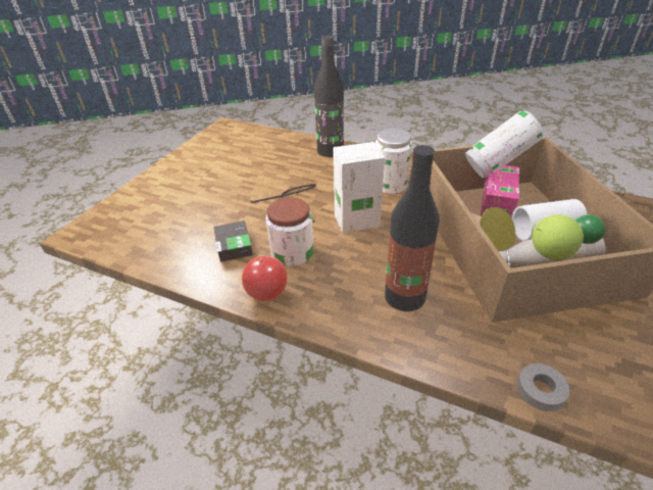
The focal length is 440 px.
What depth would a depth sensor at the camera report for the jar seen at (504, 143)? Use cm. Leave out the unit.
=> 91.9
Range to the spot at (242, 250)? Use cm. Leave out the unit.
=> 90.0
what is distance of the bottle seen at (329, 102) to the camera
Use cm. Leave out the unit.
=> 111.6
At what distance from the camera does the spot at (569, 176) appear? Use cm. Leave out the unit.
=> 95.0
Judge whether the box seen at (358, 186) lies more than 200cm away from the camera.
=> nope
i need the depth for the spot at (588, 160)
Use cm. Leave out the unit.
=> 236.0
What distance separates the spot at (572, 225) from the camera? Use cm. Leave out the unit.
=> 75.0
